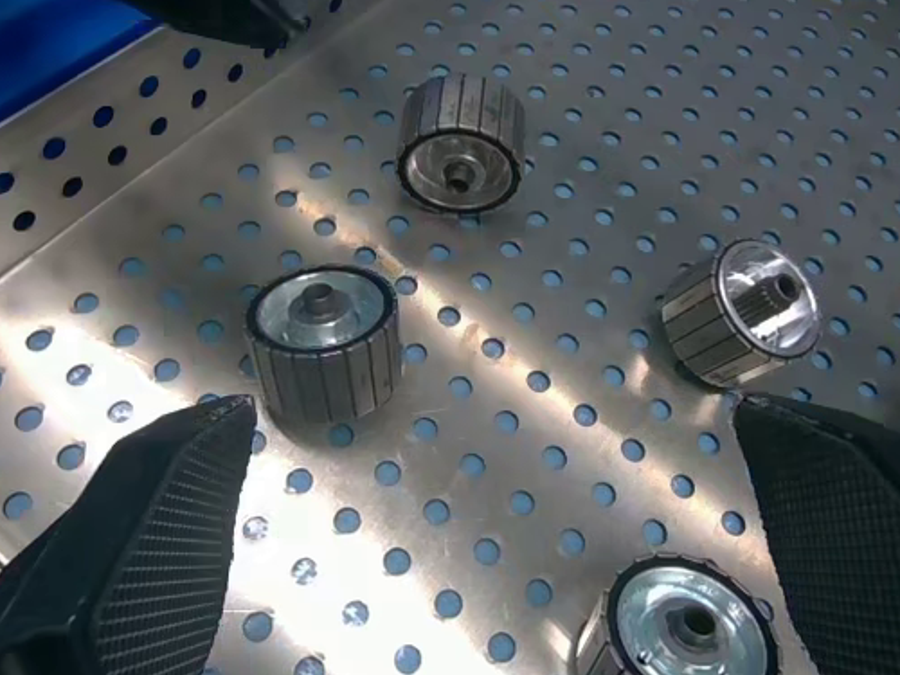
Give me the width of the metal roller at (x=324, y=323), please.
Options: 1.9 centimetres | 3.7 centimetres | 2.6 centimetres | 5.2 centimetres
3.7 centimetres
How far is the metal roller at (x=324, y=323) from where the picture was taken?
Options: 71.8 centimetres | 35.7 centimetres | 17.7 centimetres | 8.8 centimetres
17.7 centimetres
